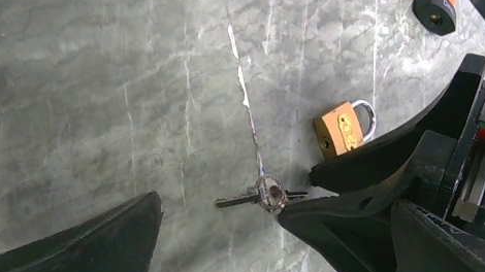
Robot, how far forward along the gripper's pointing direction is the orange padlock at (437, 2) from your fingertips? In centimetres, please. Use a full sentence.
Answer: The along-axis distance from the fingertips to the orange padlock at (437, 2) works out to 23.9 centimetres.
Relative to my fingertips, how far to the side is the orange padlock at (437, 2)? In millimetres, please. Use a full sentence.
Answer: The left/right displacement of the orange padlock at (437, 2) relative to the tool tip is 126 millimetres right.
